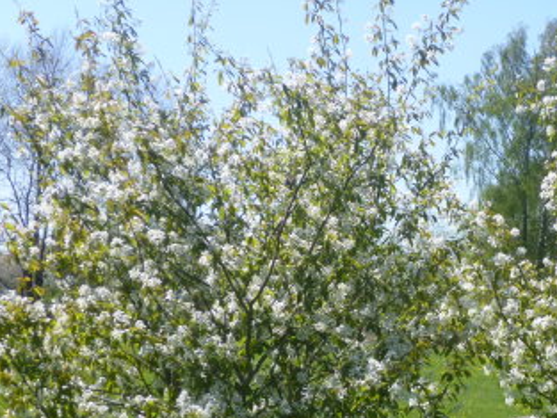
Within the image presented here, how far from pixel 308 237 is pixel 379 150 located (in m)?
0.67

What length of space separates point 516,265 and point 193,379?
9.52 feet

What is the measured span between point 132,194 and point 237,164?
679 millimetres

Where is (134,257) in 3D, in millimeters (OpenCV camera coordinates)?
(-764, 260, 6325)

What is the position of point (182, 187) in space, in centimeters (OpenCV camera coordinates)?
(-51, -11, 640)

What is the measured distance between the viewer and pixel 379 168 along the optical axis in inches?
262

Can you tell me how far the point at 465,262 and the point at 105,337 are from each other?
2.30 meters

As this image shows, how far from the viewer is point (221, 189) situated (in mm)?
6552

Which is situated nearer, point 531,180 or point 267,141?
point 267,141

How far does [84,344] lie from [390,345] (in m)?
1.63

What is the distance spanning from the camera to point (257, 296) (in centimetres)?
625

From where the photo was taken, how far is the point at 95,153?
6.58 meters

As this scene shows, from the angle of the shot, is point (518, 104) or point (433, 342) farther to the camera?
point (518, 104)

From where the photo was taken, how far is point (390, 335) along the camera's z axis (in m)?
6.32

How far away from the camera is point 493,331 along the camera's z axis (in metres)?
7.58

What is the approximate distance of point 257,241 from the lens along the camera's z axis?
648 cm

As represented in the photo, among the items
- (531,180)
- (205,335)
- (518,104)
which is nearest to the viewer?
(205,335)

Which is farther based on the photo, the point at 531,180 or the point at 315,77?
the point at 531,180

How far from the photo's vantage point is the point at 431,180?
690cm

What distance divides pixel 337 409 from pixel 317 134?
1542 mm

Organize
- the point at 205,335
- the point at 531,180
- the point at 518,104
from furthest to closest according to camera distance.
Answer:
the point at 531,180 > the point at 518,104 > the point at 205,335

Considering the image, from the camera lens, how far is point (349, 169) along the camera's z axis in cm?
652

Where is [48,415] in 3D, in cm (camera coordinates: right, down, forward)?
(-119, 107, 612)
